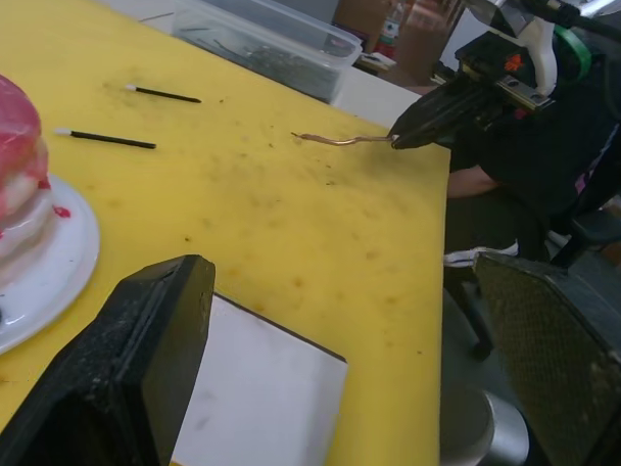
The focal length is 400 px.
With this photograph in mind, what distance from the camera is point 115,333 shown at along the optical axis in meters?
0.062

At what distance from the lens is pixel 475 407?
34.6 centimetres

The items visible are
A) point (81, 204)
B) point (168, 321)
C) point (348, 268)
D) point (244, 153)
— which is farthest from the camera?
point (244, 153)

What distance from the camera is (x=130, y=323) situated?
6.4cm

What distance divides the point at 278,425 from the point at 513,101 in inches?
10.16

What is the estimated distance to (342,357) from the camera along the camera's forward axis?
0.179 m

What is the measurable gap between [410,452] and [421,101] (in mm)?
246

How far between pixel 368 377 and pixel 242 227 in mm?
103

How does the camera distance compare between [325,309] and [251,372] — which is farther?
[325,309]

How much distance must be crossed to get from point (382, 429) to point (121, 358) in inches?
5.25

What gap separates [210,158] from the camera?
0.859 ft

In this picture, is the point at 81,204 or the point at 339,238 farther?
the point at 339,238

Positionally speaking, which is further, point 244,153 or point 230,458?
point 244,153

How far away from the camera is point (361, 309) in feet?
0.680

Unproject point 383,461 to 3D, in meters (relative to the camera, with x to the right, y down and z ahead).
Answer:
(0.028, 0.087, 0.153)

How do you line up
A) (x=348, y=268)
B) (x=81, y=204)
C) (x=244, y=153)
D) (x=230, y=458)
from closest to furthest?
1. (x=230, y=458)
2. (x=81, y=204)
3. (x=348, y=268)
4. (x=244, y=153)

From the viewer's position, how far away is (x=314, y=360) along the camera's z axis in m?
0.170

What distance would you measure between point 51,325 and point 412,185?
25.3cm

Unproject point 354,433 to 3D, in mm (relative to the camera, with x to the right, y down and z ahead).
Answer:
(17, 79, 157)

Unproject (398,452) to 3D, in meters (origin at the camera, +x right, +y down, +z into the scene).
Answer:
(0.035, 0.086, 0.157)

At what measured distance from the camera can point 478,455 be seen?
0.321 m

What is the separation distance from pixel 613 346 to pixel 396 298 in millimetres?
164

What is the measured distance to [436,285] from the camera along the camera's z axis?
0.790 ft
